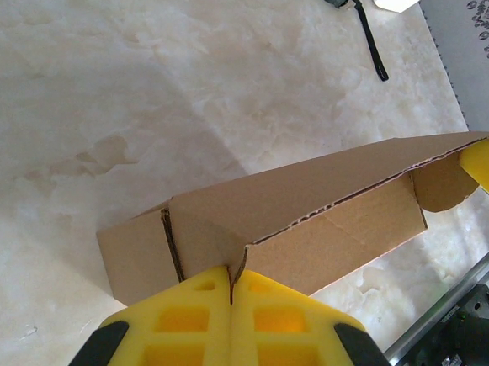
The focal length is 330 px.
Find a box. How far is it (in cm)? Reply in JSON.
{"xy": [261, 214], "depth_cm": 9.5}
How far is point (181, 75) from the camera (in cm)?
30.8
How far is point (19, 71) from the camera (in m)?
0.241
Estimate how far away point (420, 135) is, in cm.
48.5
